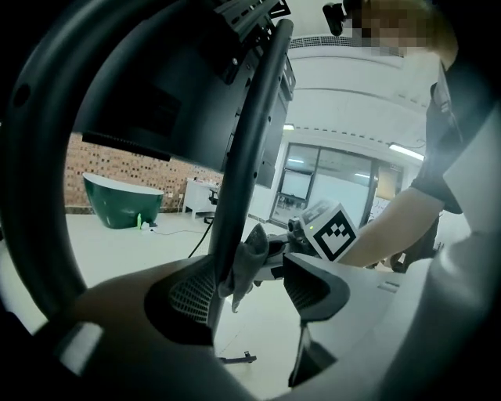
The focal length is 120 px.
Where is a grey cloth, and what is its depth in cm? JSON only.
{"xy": [247, 263], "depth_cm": 14.7}
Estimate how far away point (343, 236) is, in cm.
12.4
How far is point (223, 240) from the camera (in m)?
0.14
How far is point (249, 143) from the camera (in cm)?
12.9
